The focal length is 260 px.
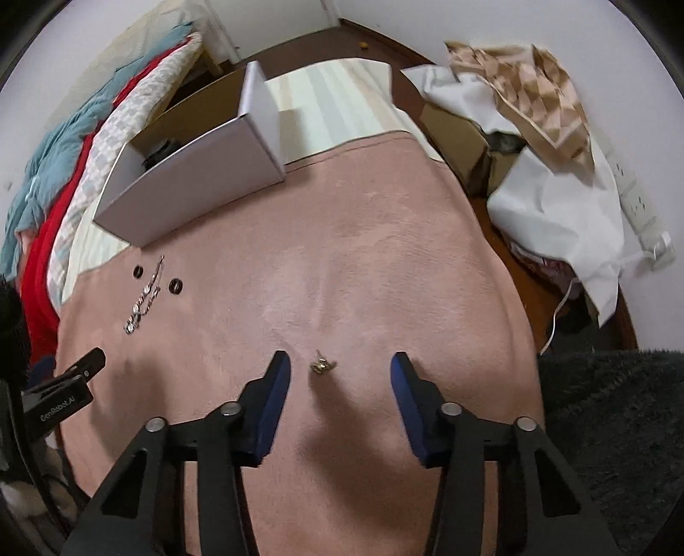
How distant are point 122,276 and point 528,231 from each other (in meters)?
0.678

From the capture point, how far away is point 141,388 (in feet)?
0.558

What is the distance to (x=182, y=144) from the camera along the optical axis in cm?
23.3

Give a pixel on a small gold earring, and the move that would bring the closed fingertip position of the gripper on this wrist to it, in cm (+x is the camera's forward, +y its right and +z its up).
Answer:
[322,365], offset (1.5, -1.1, -0.5)

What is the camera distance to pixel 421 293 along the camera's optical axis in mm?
145

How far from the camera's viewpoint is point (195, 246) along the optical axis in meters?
0.198

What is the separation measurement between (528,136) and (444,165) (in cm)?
41.3

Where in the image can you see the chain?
(143,300)

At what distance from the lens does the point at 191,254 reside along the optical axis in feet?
0.645

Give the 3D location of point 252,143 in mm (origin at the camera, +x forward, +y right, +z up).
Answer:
(154, -60, 101)

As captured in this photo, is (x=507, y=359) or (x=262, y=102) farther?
(x=262, y=102)

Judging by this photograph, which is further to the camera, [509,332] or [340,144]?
[340,144]

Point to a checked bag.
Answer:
(539, 99)

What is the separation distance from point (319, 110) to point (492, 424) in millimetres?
281

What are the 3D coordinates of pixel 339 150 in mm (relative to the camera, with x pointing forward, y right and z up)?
(194, -1, 114)

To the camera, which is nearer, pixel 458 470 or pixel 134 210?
pixel 458 470

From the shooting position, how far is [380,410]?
0.131 m

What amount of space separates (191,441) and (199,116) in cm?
29.7

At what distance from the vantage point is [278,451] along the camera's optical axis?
13.4 cm

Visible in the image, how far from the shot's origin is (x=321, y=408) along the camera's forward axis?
13.8cm
